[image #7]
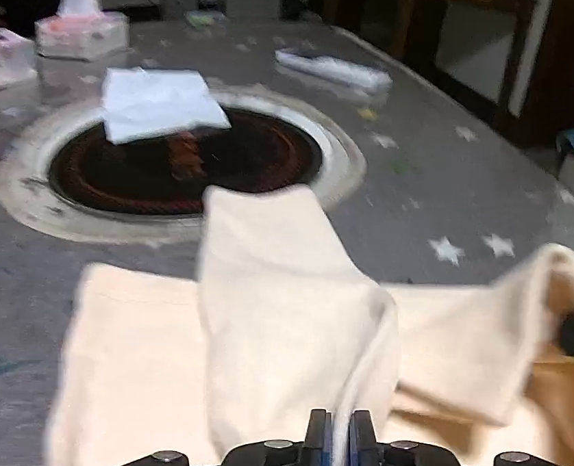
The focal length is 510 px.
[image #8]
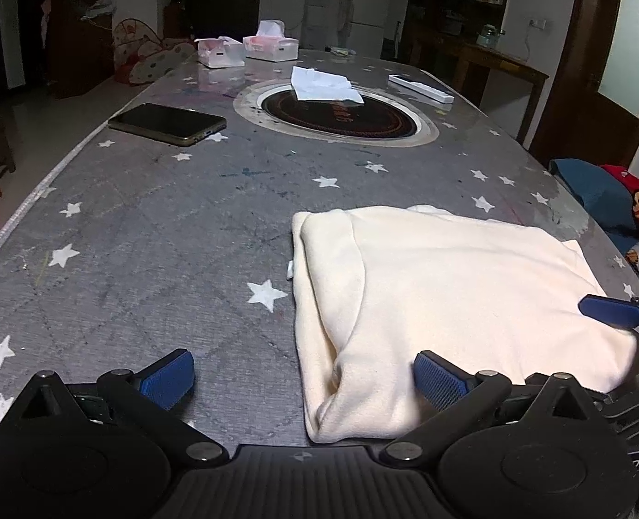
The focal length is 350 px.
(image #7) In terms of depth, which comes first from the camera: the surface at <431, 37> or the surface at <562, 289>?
The surface at <562, 289>.
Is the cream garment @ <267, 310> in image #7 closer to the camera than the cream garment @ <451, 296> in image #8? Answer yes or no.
No.
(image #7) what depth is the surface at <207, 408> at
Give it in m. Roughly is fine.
~0.19m.
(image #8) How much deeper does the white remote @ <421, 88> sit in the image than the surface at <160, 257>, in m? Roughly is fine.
~0.43m.
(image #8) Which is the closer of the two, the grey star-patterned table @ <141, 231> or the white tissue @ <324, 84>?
The grey star-patterned table.
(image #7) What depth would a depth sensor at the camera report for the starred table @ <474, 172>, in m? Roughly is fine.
~0.43m.
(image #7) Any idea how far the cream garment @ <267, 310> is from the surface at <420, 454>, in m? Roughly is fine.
~0.13m.
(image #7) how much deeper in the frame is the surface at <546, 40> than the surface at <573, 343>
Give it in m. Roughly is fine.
~1.91m.
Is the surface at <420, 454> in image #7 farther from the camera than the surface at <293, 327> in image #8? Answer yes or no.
No.
